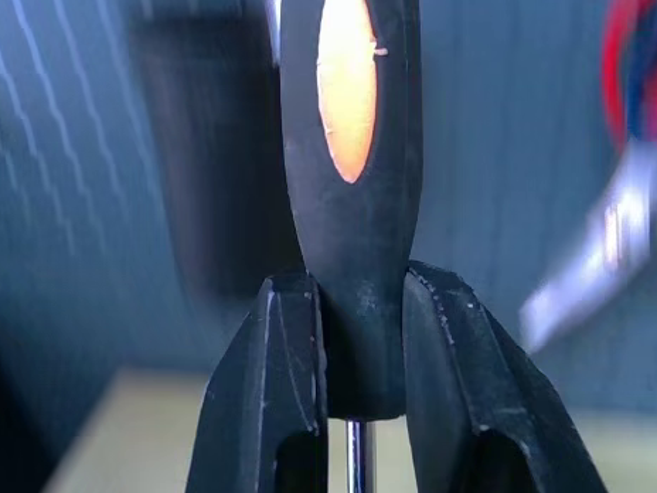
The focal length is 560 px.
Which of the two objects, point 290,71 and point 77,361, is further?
point 77,361

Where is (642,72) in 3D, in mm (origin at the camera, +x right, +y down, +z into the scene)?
(123, -68, 219)

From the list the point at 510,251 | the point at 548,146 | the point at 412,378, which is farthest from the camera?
the point at 510,251

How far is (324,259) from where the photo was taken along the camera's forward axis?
0.307 ft

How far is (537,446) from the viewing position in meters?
0.063

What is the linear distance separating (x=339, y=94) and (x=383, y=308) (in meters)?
0.036

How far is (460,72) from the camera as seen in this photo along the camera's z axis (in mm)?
255

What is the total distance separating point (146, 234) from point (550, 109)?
254 millimetres

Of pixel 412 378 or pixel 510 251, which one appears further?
pixel 510 251

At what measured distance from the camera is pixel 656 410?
342 mm

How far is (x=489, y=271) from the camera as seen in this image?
1.021ft

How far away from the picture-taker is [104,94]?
312mm

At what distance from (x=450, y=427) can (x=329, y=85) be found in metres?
0.055

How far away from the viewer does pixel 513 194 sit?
283 millimetres

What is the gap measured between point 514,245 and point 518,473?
24.9cm

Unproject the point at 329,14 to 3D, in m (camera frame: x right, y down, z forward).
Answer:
(0.000, -0.037, 0.089)

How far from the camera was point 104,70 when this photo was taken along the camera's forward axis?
0.993ft

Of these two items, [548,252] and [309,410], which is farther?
[548,252]

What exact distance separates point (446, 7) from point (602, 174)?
10.8cm

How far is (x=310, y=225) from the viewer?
0.093 m

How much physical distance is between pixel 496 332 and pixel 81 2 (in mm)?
288

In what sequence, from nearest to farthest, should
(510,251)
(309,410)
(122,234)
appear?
(309,410), (510,251), (122,234)

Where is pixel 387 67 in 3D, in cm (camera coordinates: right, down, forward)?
(0.9, -2.9, 8.9)
